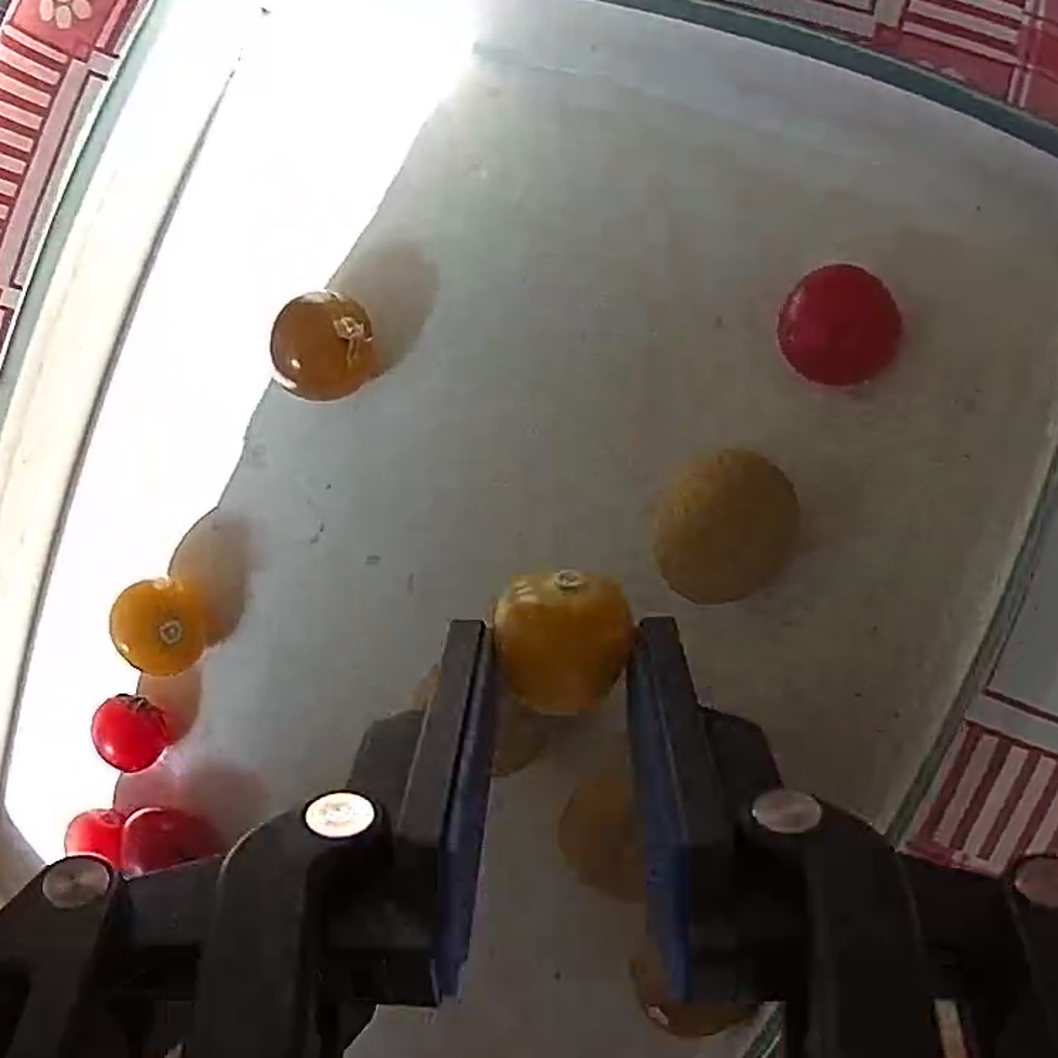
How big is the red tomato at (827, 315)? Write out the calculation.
Real size ≈ 2.1 cm
Edges: (797, 285), (881, 369)
Size in the image = √((881 − 797)² + (369 − 285)²) = 119 px
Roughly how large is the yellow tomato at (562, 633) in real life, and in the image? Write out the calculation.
Real size ≈ 2.0 cm
Edges: (562, 572), (562, 714)
Size in the image = 714 − 572 = 142 px
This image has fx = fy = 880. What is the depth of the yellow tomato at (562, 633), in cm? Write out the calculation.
Distance from the camera = focal length × real size / size in the image = 880 × 2.0 / 142 = 12.4 cm
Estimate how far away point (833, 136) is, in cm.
15.4
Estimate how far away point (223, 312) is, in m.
0.198
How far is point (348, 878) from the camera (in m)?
0.070
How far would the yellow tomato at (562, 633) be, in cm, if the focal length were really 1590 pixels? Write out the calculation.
Distance from the camera = focal length × real size / size in the image = 1590 × 2.0 / 142 = 22.4 cm
